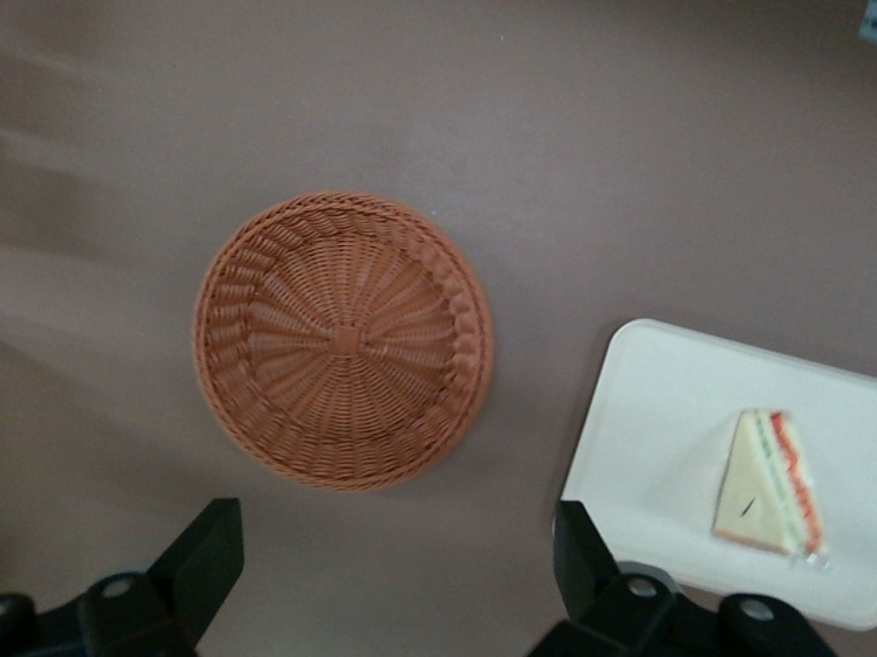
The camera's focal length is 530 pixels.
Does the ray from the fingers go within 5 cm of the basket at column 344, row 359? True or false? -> false
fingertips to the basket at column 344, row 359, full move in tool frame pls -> left 8.7 cm, down 3.7 cm, forward 39.1 cm
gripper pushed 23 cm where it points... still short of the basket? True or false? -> true
